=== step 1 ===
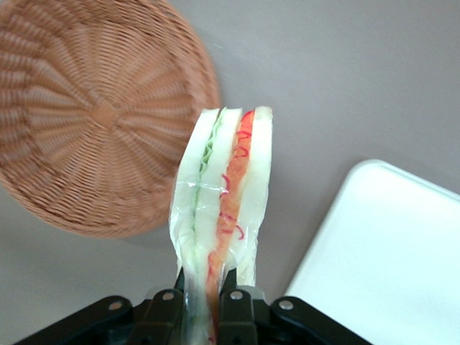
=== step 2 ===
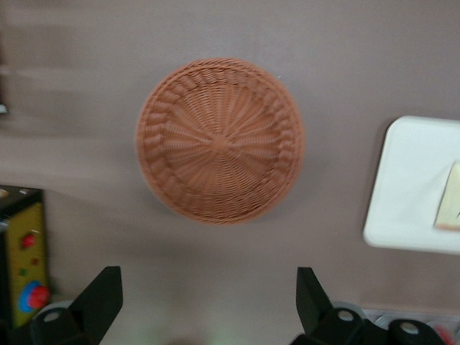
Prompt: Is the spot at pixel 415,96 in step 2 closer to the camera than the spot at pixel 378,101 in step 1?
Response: No.

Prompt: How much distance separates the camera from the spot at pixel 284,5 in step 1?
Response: Approximately 35.1 centimetres.

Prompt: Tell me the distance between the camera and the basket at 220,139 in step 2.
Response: Approximately 55.5 centimetres.

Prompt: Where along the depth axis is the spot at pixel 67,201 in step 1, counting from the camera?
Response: Approximately 38.1 centimetres.

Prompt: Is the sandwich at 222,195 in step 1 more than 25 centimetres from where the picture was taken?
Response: No.

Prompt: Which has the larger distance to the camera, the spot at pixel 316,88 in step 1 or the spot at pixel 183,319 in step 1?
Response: The spot at pixel 316,88 in step 1.

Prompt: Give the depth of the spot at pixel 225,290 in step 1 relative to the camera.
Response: Approximately 12.1 centimetres.

